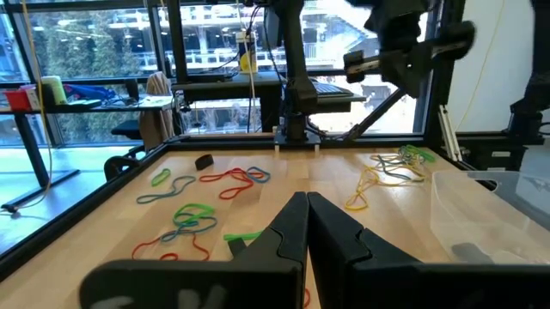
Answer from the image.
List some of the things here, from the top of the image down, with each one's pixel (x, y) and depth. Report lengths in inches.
1. small black object: [131, 86]; 85.3 in
2. red box: [17, 99]; 66.2 in
3. small black object: [206, 160]; 26.0 in
4. red rope: [238, 173]; 24.0 in
5. yellow rope: [369, 178]; 22.4 in
6. blue rope: [146, 199]; 20.0 in
7. clear plastic bin: [477, 217]; 16.6 in
8. blue rope: [183, 229]; 16.4 in
9. small black object: [237, 245]; 14.3 in

